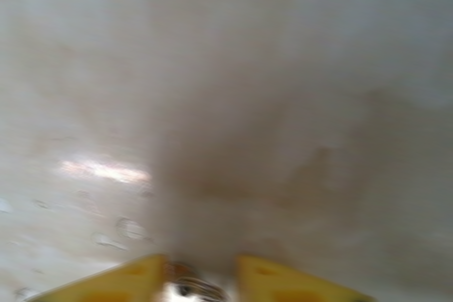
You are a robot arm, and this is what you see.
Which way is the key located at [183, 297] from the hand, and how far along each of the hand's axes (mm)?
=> left 6, down 13 and forward 1
